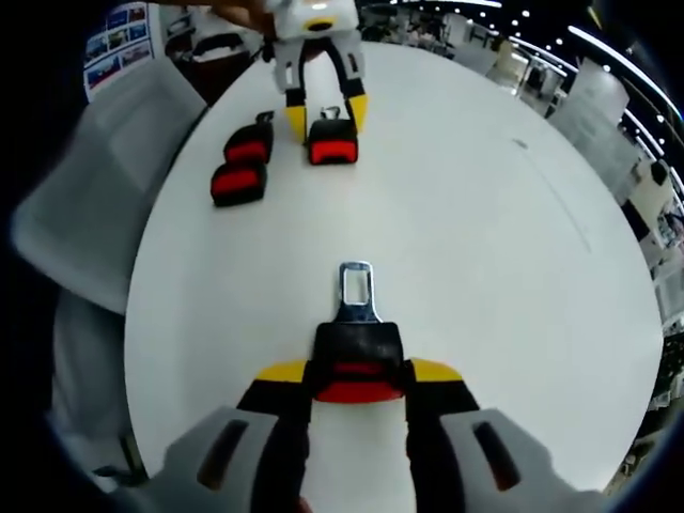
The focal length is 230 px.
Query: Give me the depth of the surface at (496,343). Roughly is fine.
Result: 0.14 metres, roughly.
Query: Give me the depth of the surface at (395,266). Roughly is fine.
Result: 0.17 metres, roughly.
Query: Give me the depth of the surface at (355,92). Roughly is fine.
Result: 0.19 metres, roughly.
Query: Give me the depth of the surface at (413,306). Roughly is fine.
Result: 0.15 metres, roughly.
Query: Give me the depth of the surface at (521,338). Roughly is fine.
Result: 0.14 metres, roughly.
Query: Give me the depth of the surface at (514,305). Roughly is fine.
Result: 0.16 metres, roughly.
